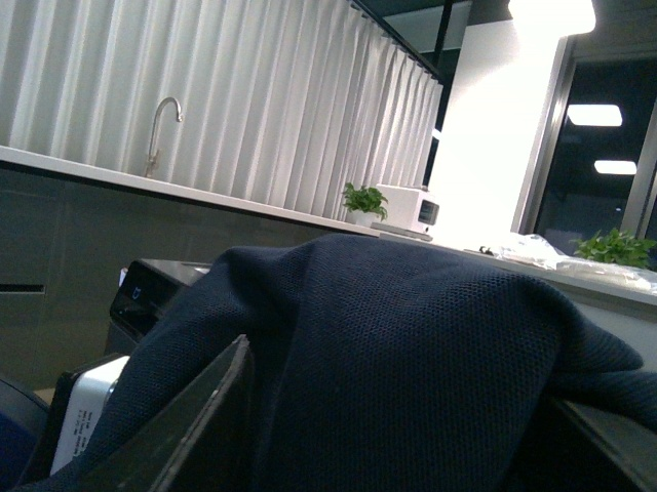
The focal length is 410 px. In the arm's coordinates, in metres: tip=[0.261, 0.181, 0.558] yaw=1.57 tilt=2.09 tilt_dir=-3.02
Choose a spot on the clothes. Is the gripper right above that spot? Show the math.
Clothes: pixel (411, 298)
Where the gripper would land: (360, 342)
Offset right in the picture ≈ 0.005 m
Offset up in the picture ≈ -0.020 m, ignoring height (the point only appears above the landing spot because of the viewpoint)
Picture right, in the arm's axes = (cos(yaw), sin(yaw)) = (cos(1.57), sin(1.57)) = (0.001, 1.000)
Picture up, in the arm's axes = (-sin(yaw), cos(yaw)) = (-1.000, 0.001)
Move = offset right × picture right + offset up × picture up = 0.005 × (0.001, 1.000) + (-0.020) × (-1.000, 0.001) = (0.020, 0.005) m
Goal = tip + move = (0.261, 0.181) + (0.020, 0.005) = (0.281, 0.186) m
Distance to move = √(0.020² + 0.005²) = 0.021 m
Lined up (within 0.02 m)? 0.021 ≥ 0.02, so no
